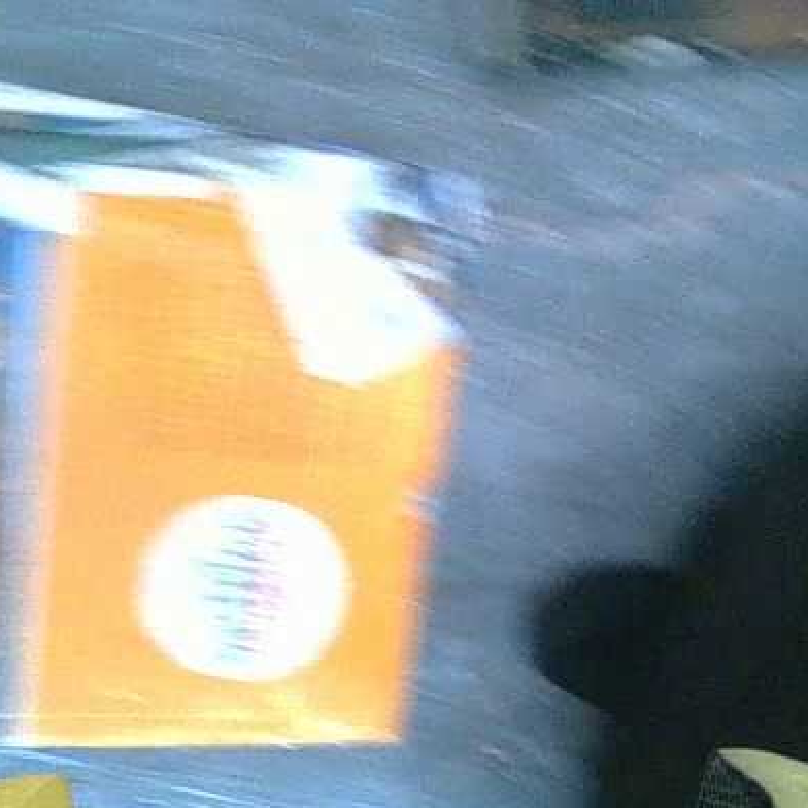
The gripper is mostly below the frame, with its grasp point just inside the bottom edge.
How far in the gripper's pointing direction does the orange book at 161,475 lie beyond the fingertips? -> 0.118 m
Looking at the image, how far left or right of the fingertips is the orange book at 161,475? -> 0.057 m to the left
